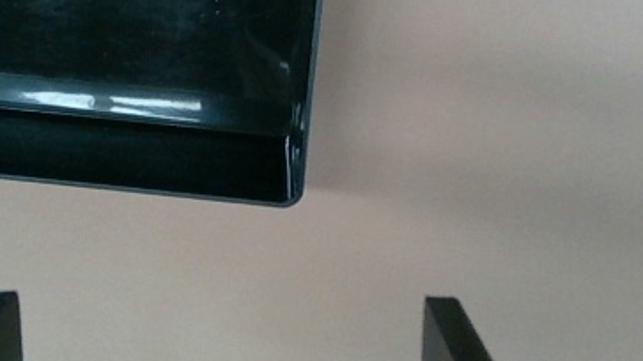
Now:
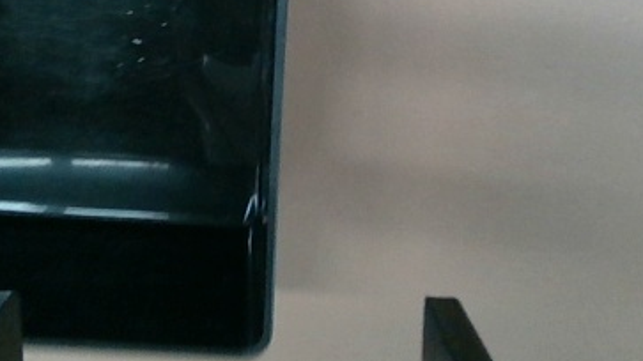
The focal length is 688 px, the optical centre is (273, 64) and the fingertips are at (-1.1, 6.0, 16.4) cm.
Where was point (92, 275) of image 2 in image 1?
[180, 157]
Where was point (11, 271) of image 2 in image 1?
[119, 152]
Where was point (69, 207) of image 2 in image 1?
[158, 117]
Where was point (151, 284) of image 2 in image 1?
[220, 165]
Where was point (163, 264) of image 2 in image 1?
[228, 156]
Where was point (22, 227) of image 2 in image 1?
[124, 127]
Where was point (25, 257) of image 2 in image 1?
[129, 144]
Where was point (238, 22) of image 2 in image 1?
out of view
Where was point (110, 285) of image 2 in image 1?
[193, 163]
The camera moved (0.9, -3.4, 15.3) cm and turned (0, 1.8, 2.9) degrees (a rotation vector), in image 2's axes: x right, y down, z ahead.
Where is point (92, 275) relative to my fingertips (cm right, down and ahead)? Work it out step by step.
In image 1: (180, 157)
Lens distortion: small
With the camera's turn undone = (180, 157) rotated by (0, -1.8, -2.9) degrees = (163, 163)
Disparity in y = 163 − 275 = -112 px
Pixels from centre = 163 − 64 = 99 px
Depth = (focal length × move down − pixels from centre × move ahead) ÷ disparity = (688 × (-3.4) − 99 × 15.3) ÷ (-112) = (-2339.2 − 1514.7) ÷ (-112) = -3853.9 ÷ (-112) = 34.4 cm
Right of the camera = (x − centre x) × depth ÷ focal length = (92 − 273) × 34.4 ÷ 688 = -9.0 cm
Down from the camera = (y − centre y) × depth ÷ focal length = (275 − 64) × 34.4 ÷ 688 = 10.5 cm
From the fingertips = (right, down, depth) − fingertips = (-9.0, 10.5, 34.4) − (-1.1, 6.0, 16.4) = (-7.9, 4.5, 18.0) cm
Between the fingers? no
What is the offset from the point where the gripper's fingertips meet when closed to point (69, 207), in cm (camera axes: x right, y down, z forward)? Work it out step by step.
In image 1: (158, 117)
Lens distortion: small
With the camera's turn undone = (158, 117) rotated by (0, -1.8, -2.9) degrees = (139, 124)
Disparity in y = 124 − 207 = -83 px
Pixels from centre = 124 − 64 = 60 px
Depth = (focal length × move down − pixels from centre × move ahead) ÷ disparity = (688 × (-3.4) − 60 × 15.3) ÷ (-83) = (-2339.2 − 918) ÷ (-83) = -3257.2 ÷ (-83) = 39.2 cm
Right of the camera = (x − centre x) × depth ÷ focal length = (69 − 273) × 39.2 ÷ 688 = -11.6 cm
Down from the camera = (y − centre y) × depth ÷ focal length = (207 − 64) × 39.2 ÷ 688 = 8.1 cm
From the fingertips = (right, down, depth) − fingertips = (-11.6, 8.1, 39.2) − (-1.1, 6.0, 16.4) = (-10.5, 2.1, 22.8) cm
Between the fingers? no
